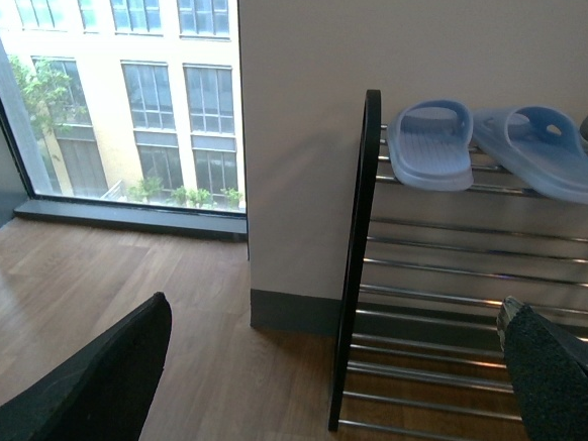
more distant: the surface at x=64, y=302 or the surface at x=495, y=112	The surface at x=64, y=302
more remote of the rack at x=356, y=278 and the surface at x=108, y=289	The surface at x=108, y=289
the surface at x=92, y=389 to the rack at x=356, y=278 dist	43.7 cm
